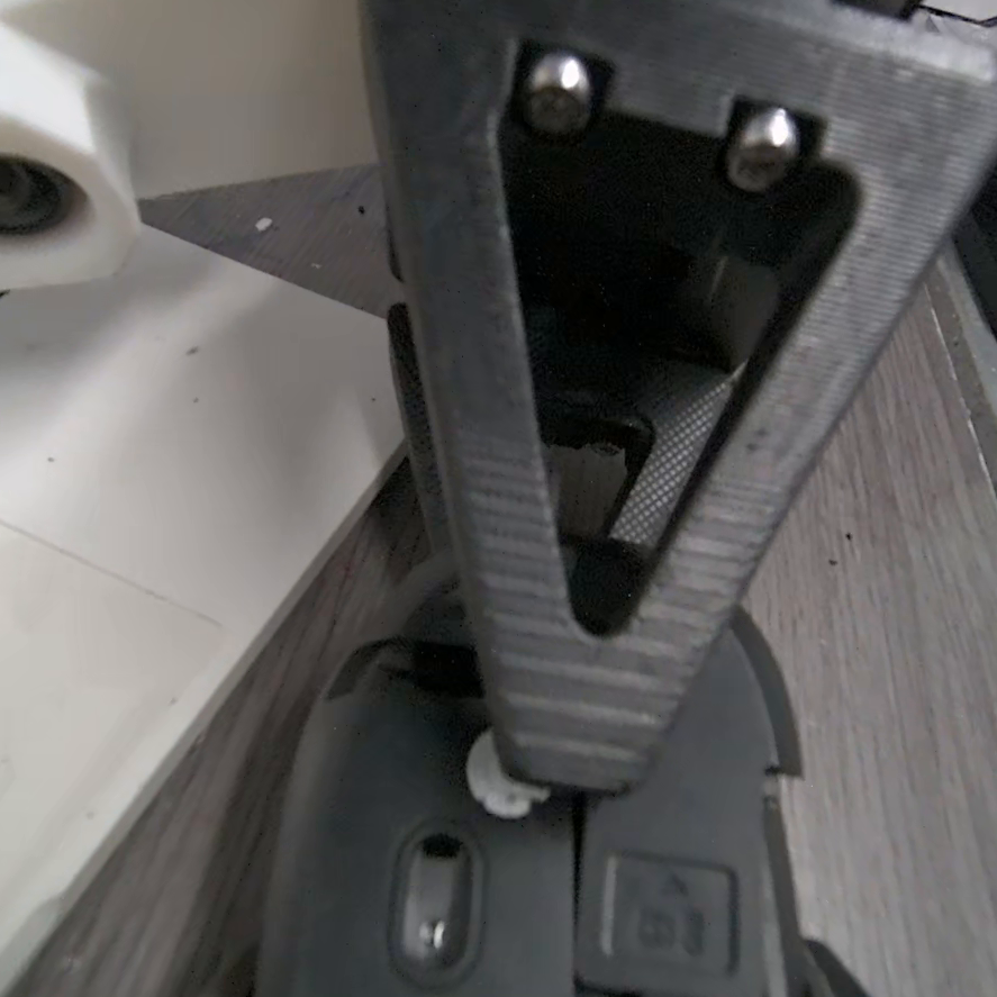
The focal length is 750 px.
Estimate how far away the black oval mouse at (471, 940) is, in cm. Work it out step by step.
Actual size ≈ 5.6 cm
Edge pixels: (264, 940), (797, 940)
Size in the image = 797 - 264 = 533 px
Depth = focal length · actual size / size in the image = 750 · 5.6 / 533 = 7.9 cm
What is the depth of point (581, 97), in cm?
7.0
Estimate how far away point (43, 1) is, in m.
0.088
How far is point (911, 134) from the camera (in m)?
0.072
